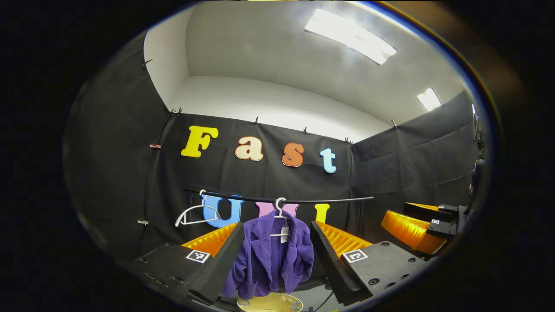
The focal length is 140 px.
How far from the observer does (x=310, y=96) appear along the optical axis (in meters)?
2.196

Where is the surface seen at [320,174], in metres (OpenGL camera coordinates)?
(0.380, -0.163, -1.164)

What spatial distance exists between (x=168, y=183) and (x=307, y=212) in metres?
1.115

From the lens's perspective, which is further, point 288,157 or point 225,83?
point 225,83

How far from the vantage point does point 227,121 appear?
45.36 inches

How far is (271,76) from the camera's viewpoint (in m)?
2.013

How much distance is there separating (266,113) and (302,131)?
785 mm

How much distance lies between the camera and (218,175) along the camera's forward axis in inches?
37.38

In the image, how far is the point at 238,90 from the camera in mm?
1925

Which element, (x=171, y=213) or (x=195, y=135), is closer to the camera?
(x=171, y=213)

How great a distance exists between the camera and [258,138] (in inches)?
45.91

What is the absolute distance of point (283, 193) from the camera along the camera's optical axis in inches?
40.14

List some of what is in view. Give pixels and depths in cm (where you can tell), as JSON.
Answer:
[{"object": "purple jacket", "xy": [273, 255], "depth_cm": 45.6}, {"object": "black rail", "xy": [331, 201], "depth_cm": 50.0}, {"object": "empty white hanger", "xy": [195, 214]}, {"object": "laundry hamper", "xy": [271, 302]}]

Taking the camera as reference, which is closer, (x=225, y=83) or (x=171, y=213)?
(x=171, y=213)

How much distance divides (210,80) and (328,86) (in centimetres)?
206.7

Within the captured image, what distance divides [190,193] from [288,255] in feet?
1.912

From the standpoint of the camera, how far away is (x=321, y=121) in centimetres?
201.4

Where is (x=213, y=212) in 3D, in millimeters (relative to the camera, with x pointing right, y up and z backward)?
(-445, -430, -822)
